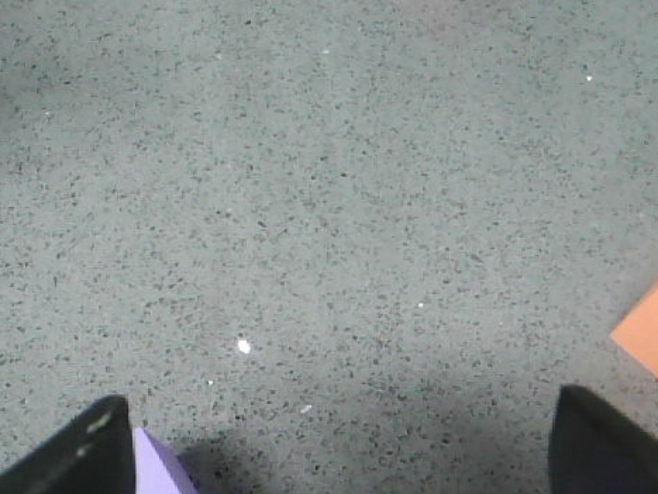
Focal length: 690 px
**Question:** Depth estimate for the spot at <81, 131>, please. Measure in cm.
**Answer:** about 36 cm

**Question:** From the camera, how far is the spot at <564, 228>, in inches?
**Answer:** about 13 in

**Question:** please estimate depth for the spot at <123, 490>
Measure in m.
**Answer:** about 0.11 m

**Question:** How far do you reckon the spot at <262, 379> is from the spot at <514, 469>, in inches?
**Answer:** about 4 in

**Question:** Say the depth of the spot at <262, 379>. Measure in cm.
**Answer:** about 31 cm

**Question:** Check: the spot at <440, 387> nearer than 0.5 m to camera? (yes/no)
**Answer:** yes

